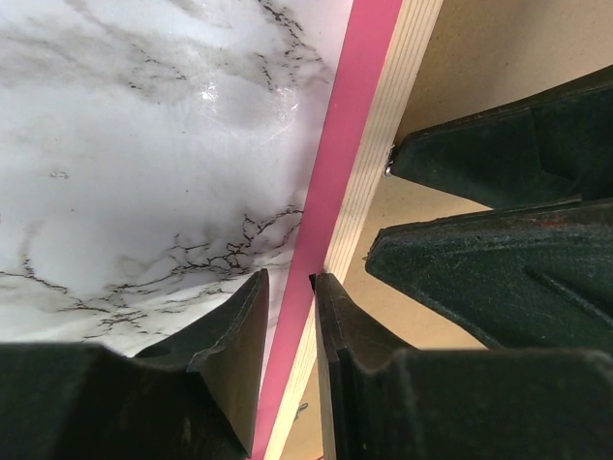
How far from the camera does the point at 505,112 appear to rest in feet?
0.39

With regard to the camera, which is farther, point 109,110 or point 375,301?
point 375,301

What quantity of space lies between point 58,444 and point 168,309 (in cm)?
12.0

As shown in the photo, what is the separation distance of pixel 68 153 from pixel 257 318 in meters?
0.07

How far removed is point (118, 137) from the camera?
0.323ft

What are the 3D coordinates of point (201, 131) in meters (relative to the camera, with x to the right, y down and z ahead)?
(-0.030, -0.028, 0.109)

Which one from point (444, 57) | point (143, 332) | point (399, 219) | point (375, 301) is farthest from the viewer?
point (375, 301)

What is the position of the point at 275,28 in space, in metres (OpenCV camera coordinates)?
(-0.008, -0.054, 0.102)

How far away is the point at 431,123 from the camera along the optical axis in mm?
141

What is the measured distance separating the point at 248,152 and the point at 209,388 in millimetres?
78

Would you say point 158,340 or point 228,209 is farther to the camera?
point 158,340

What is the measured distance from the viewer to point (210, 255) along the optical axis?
139 mm

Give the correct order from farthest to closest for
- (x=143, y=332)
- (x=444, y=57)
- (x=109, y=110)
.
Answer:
(x=143, y=332) > (x=444, y=57) > (x=109, y=110)

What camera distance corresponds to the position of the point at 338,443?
7.0 cm

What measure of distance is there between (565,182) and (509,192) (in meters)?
0.02

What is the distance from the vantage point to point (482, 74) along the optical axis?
13.9 centimetres

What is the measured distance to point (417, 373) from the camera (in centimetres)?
3.3

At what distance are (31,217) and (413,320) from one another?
214mm

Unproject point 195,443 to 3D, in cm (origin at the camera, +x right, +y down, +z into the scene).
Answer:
(-1.8, 3.5, 6.2)

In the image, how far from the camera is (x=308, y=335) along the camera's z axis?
0.17 metres

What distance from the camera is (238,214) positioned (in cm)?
13.4

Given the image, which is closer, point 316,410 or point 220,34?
point 220,34

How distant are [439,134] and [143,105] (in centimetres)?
9.2
